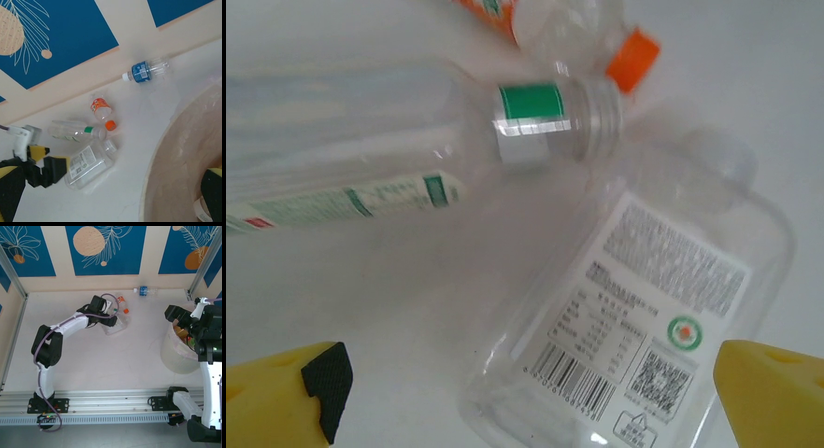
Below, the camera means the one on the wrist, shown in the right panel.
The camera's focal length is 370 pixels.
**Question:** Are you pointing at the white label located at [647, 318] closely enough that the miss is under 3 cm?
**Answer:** no

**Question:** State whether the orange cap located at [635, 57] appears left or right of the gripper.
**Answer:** right

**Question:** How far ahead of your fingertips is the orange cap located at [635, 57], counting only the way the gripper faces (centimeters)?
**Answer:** 12.9

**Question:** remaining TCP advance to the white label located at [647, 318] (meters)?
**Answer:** 0.039

